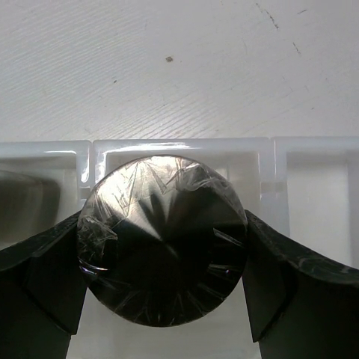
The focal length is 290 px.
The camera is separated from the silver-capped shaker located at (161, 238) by 100 mm.
